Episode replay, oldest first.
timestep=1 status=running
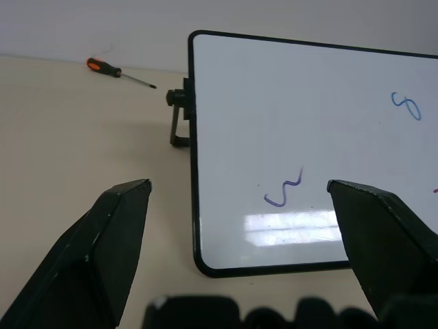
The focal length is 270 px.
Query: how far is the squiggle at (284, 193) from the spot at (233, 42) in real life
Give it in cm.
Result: roughly 16.1cm
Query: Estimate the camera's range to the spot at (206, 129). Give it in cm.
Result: I'd estimate 22.5cm.
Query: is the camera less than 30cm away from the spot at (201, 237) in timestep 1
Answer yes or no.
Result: Yes.
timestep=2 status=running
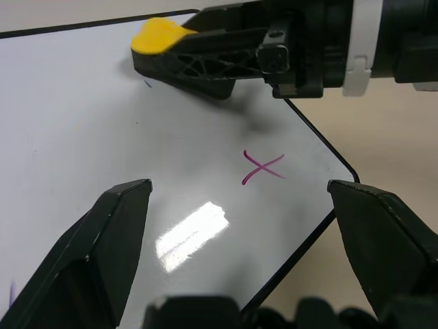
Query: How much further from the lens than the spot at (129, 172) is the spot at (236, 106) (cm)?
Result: It's 4.8cm farther away.
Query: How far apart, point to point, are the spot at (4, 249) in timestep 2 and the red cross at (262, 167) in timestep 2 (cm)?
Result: About 12.8cm apart.
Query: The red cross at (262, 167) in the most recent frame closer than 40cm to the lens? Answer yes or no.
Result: Yes.
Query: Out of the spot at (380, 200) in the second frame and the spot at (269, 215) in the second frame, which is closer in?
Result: Closer: the spot at (380, 200) in the second frame
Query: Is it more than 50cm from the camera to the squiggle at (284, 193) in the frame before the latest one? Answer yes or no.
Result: No.
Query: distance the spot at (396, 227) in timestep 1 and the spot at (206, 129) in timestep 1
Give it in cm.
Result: roughly 17.3cm
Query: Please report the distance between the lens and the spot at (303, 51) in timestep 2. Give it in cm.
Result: Close to 12.2cm.
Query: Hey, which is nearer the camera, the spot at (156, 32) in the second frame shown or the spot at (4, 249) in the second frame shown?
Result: That would be the spot at (4, 249) in the second frame shown.
